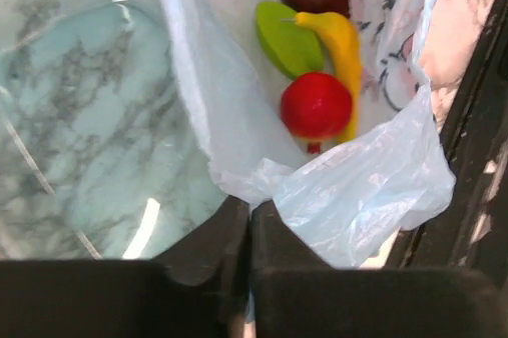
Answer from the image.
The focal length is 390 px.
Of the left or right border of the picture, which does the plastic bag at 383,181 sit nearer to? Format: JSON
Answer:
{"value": "right"}
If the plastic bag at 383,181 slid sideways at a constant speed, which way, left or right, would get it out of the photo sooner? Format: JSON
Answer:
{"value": "right"}
